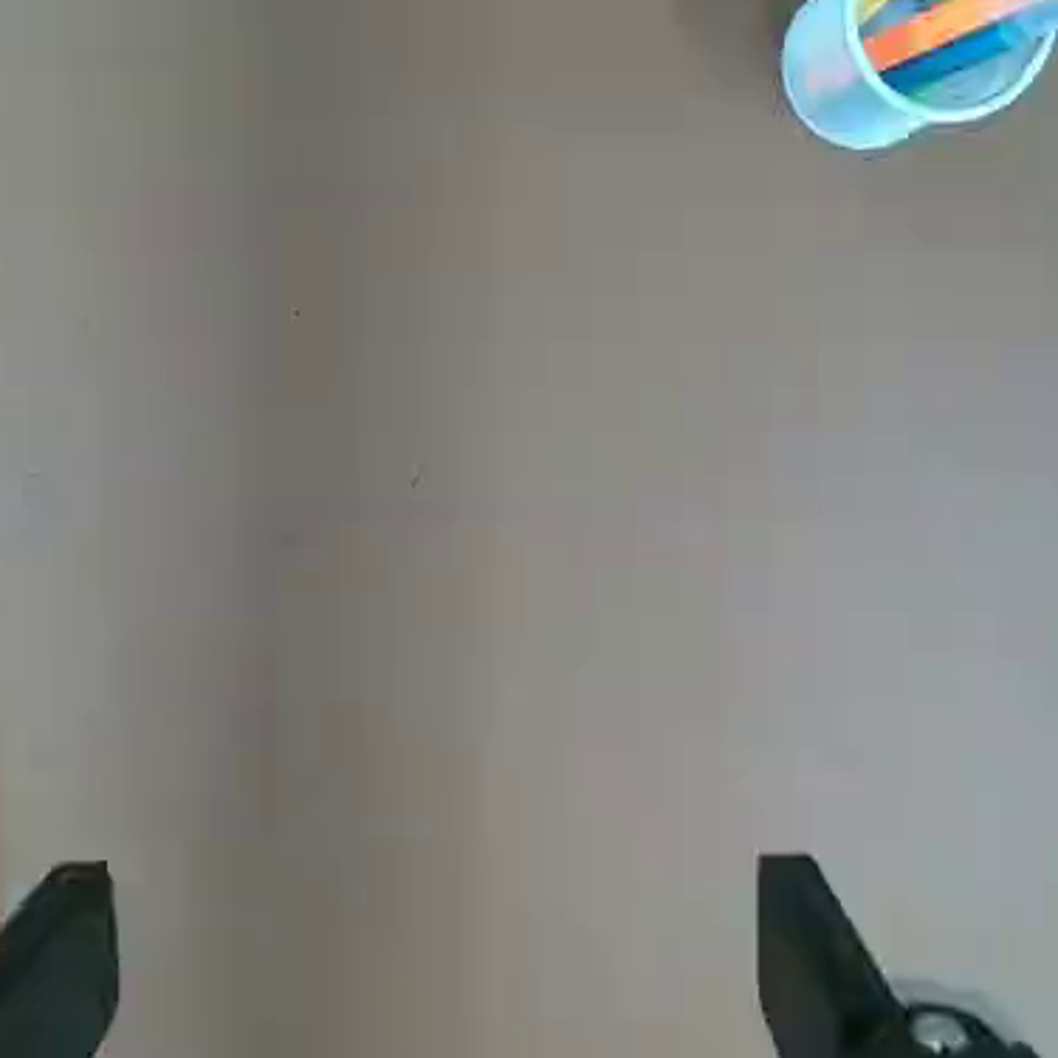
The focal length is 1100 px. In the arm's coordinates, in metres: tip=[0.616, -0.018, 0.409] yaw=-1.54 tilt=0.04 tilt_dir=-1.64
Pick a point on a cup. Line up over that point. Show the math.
Cup: at (926, 26)
Spot straight below the gripper: (458, 495)
Offset right in the picture ≈ 0.200 m
Offset up in the picture ≈ 0.208 m
Picture right, in the arm's axes = (cos(yaw), sin(yaw)) = (cos(-1.54), sin(-1.54)) = (0.031, -1.000)
Picture up, in the arm's axes = (-sin(yaw), cos(yaw)) = (1.000, 0.031)
Move = offset right × picture right + offset up × picture up = 0.200 × (0.031, -1.000) + 0.208 × (1.000, 0.031) = (0.214, -0.194) m
New position = tip + move = (0.616, -0.018) + (0.214, -0.194) = (0.830, -0.212) m
Distance to move = √(0.214² + (-0.194)²) = 0.289 m
Already lined up (within 0.02 m)? 0.289 ≥ 0.02, so no
